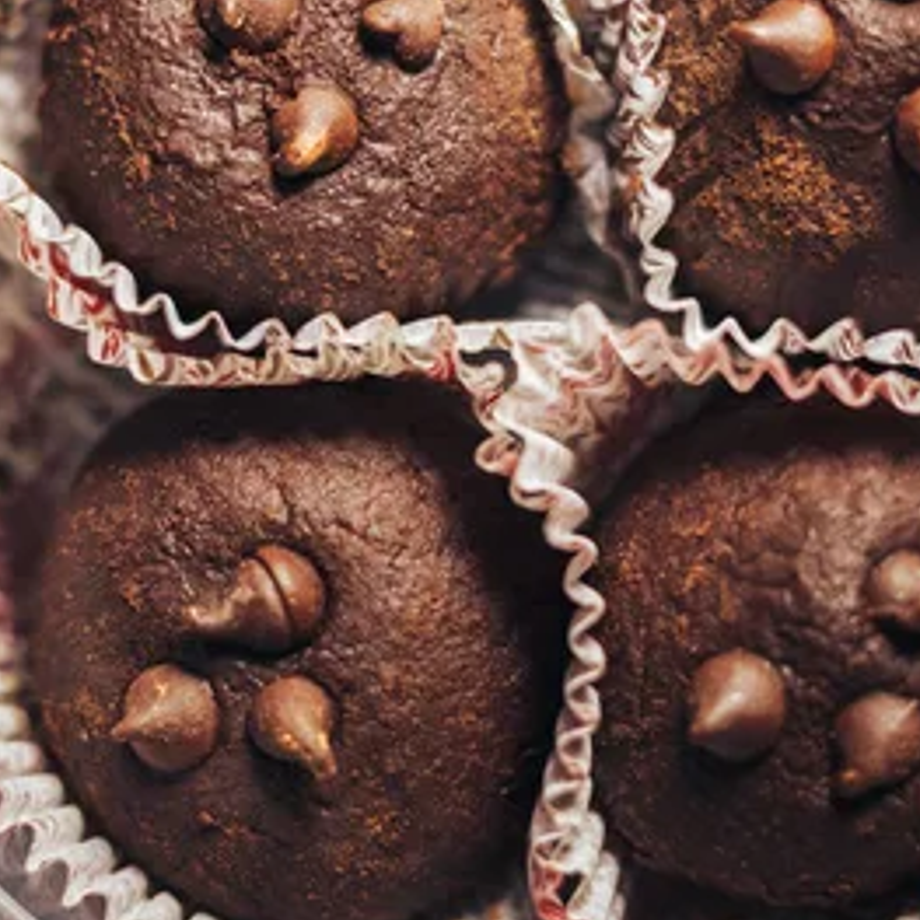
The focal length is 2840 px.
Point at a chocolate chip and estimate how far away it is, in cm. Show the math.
Position in the image: (267, 603)
Edge pixels: (201, 634), (323, 578)
Span in pixels = sqrt((323 - 201)**2 + (634 - 578)**2) = 134 px
True span ~ 1.1 cm
Depth = focal length * true span / span in pixels = 2840 * 1.1 / 134 = 23.3 cm
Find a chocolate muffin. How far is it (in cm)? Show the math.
Position in the image: (302, 652)
Edge pixels: (190, 400), (414, 918)
Span in pixels = sqrt((414 - 190)**2 + (918 - 400)**2) = 564 px
True span ~ 4.7 cm
Depth = focal length * true span / span in pixels = 2840 * 4.7 / 564 = 23.7 cm
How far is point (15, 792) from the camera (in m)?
0.244
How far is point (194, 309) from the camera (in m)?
0.245
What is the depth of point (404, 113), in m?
0.235
